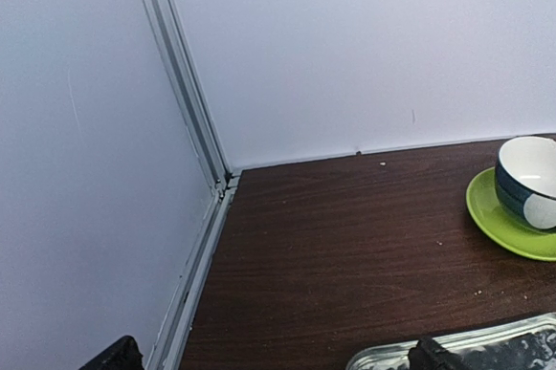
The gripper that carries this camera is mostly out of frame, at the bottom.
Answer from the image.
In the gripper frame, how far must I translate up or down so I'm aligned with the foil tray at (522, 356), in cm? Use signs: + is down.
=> 9.2
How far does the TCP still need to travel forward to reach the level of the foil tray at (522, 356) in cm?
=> 4.1
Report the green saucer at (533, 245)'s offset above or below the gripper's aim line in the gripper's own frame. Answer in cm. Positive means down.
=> 5.3
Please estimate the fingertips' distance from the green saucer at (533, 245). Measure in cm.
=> 28.1
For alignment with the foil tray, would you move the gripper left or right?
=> right
